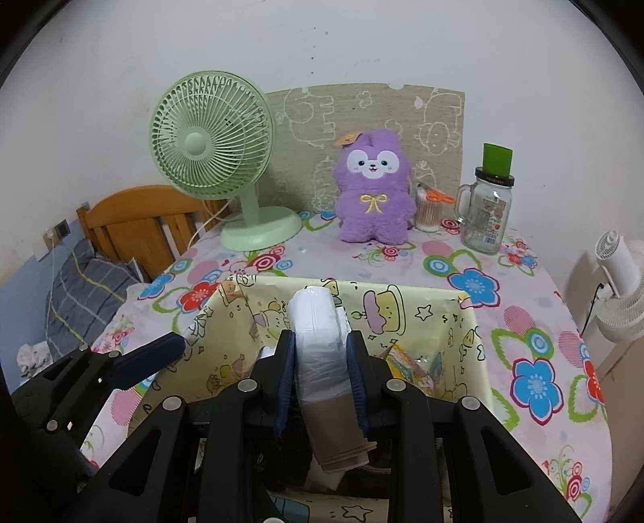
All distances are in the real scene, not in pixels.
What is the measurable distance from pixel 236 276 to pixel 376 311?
11.7 centimetres

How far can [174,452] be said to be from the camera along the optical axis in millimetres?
44

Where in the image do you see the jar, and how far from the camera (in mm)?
(487, 213), 327 mm

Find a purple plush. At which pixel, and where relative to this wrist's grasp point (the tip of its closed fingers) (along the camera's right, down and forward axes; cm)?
(372,201), offset (8.4, -15.7, 25.4)

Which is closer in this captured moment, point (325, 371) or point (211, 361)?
point (325, 371)

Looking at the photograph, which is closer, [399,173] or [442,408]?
[442,408]

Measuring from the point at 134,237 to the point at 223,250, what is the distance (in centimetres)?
58.8

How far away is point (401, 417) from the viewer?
0.06 m

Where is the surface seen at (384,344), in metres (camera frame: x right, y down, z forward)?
(0.054, 0.057, 0.197)

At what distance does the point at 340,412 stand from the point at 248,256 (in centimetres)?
36.4

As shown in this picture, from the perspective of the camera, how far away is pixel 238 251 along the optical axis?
44.1 centimetres

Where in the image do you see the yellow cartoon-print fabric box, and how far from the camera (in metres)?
(434, 309), 0.169 metres

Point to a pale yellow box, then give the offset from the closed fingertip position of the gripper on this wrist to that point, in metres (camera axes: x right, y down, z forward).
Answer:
(463, 322), offset (0.097, -0.005, 0.018)

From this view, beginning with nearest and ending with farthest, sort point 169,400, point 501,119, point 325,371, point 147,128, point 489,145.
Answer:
point 169,400 < point 325,371 < point 489,145 < point 501,119 < point 147,128

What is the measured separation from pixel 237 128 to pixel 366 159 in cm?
22.0

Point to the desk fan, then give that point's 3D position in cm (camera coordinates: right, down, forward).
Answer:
(209, 136), at (-15.3, -19.2, 28.0)

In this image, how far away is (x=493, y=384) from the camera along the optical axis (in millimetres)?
184

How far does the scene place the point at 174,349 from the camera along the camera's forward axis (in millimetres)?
130

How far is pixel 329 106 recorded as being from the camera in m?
0.41

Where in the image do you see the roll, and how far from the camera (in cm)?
(318, 322), 12.2 cm

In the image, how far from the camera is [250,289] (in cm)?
20.2

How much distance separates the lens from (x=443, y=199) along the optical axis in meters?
0.36

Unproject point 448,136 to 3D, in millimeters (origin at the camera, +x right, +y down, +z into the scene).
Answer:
(255, -277, 388)
